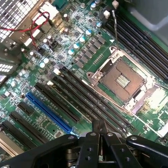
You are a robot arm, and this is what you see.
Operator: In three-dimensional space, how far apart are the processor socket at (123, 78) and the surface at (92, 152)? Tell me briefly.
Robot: 15.9 cm
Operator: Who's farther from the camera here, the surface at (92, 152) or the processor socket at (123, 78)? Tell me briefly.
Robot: Looks like the processor socket at (123, 78).
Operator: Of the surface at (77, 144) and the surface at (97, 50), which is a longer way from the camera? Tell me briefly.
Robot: That would be the surface at (97, 50).
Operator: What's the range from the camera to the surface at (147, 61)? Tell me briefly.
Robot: Maybe 21.7 cm.
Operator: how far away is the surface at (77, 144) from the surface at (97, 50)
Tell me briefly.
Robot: Straight line: 15.8 cm.
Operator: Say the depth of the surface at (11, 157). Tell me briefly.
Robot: It's 22.5 cm away.
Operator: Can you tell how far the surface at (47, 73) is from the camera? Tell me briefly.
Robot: Close to 22.6 cm.
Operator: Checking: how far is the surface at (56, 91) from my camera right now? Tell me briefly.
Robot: 22.4 cm.
